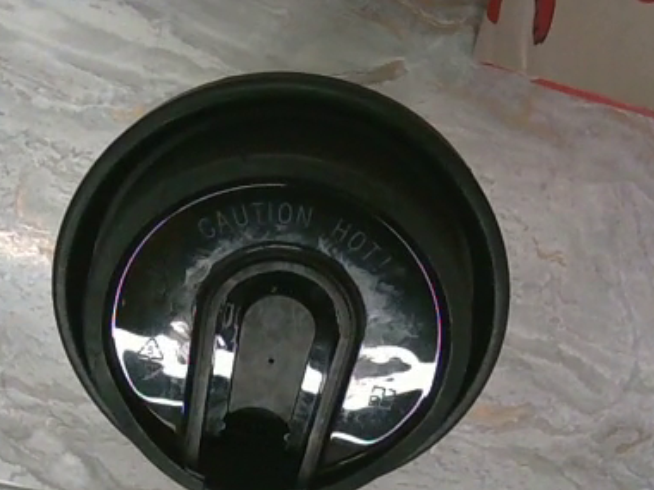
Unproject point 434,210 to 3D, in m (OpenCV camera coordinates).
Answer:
(0.018, -0.006, 0.116)

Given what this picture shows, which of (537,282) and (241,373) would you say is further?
(537,282)

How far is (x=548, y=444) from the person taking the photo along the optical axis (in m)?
0.27

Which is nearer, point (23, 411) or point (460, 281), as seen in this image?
point (460, 281)

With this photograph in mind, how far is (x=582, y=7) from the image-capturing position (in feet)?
0.43

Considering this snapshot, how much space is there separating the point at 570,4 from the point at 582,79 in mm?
19

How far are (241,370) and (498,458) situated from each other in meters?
0.19

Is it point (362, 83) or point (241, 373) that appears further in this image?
point (362, 83)

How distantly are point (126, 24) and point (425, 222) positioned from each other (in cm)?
14.7

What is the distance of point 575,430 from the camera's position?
27.1cm

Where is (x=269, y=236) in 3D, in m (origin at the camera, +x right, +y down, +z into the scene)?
(-0.010, -0.001, 0.112)

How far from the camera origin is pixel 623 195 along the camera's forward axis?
23.8cm

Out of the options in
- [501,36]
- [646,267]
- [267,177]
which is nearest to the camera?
[267,177]

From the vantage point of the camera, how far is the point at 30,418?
0.874 feet

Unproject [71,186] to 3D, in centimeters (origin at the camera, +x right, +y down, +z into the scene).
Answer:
(-9.0, -2.1, 23.4)

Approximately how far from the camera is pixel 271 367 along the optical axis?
119 millimetres

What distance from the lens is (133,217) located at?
0.12 meters

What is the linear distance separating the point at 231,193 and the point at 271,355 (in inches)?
1.17

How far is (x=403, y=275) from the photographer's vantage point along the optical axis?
114mm

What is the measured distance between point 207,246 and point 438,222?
0.04 meters

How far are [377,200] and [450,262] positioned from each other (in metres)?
0.02

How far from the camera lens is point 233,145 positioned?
4.45 inches

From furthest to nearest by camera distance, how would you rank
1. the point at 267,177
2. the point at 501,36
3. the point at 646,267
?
1. the point at 646,267
2. the point at 501,36
3. the point at 267,177
